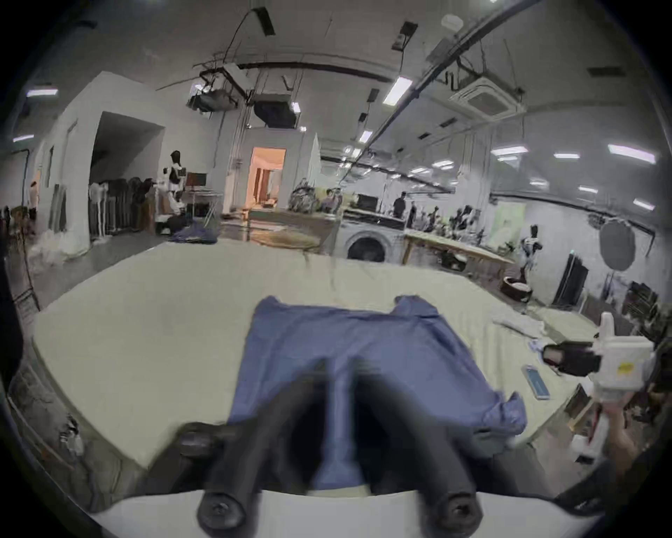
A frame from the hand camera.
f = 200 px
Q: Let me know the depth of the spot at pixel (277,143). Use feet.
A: 18.1
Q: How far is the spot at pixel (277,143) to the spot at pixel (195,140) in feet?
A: 8.7
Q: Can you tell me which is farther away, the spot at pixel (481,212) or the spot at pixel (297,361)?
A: spot at pixel (481,212)
